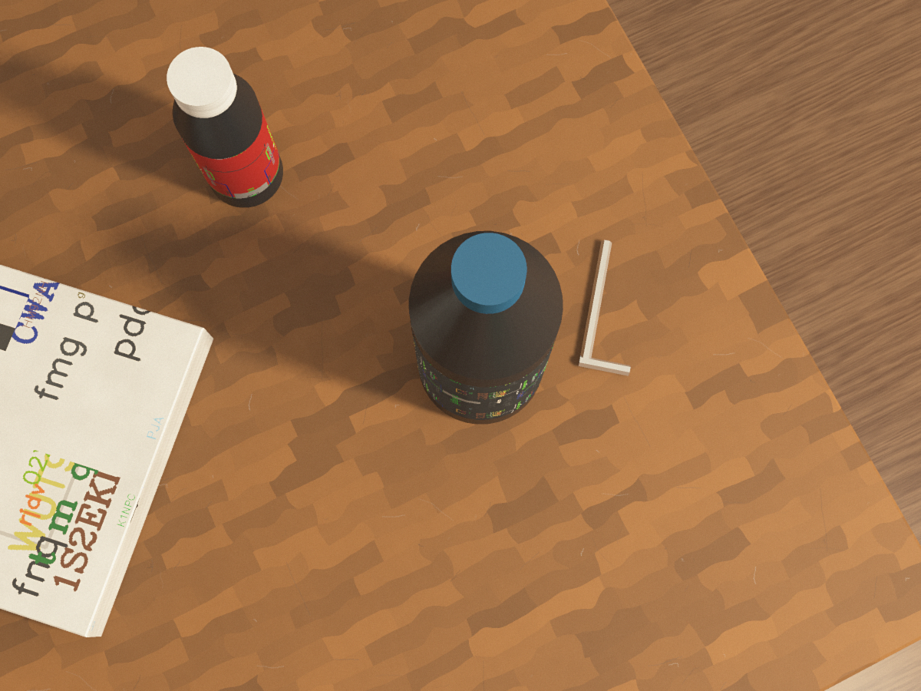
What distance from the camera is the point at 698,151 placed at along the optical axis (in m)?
1.651

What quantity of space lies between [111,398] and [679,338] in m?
0.304

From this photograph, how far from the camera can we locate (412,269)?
620mm

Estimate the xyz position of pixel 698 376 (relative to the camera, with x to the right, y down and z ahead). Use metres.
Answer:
(0.129, 0.017, 0.606)

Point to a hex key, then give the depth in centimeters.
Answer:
[594,318], 60.8 centimeters

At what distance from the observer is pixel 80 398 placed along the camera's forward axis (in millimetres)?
577

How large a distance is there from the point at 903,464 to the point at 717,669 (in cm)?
108.6

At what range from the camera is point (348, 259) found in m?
0.621

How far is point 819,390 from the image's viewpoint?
23.79 inches

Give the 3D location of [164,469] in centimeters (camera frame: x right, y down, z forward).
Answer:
(-15.8, 6.6, 59.4)

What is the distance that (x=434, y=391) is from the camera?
22.04 inches

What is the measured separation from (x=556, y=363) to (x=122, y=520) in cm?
24.1

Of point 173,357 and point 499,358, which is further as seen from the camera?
point 173,357

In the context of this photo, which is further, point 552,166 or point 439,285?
point 552,166

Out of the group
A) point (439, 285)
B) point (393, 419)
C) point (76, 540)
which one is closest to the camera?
point (439, 285)

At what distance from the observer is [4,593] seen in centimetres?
55.4

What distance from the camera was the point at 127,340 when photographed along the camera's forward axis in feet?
1.917

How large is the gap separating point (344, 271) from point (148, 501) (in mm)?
162
